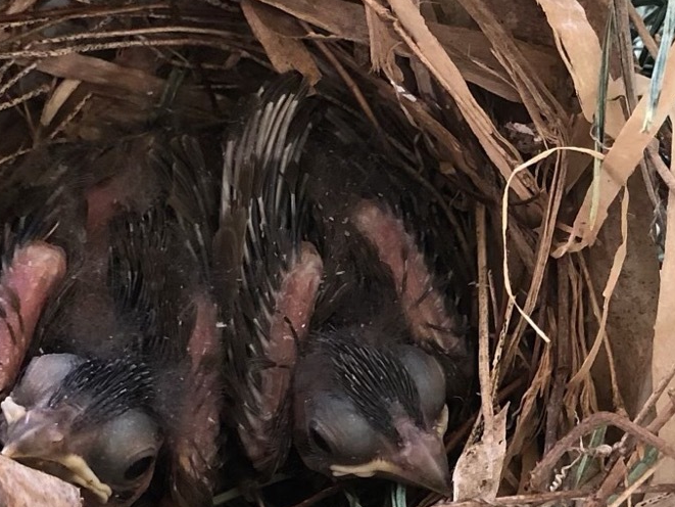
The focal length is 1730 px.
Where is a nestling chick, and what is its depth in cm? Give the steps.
Position in the image: (331, 302)
Edge pixels: (277, 88), (378, 473)
Size in pixels = sqrt((378 - 277)^2 + (473 - 88)^2) = 398 px
Actual size ≈ 5.0 cm
Distance = focal length * actual size / size in pixels = 1730 * 5.0 / 398 = 21.7 cm
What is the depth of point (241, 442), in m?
0.219
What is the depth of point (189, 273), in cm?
22.8
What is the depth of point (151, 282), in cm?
22.5
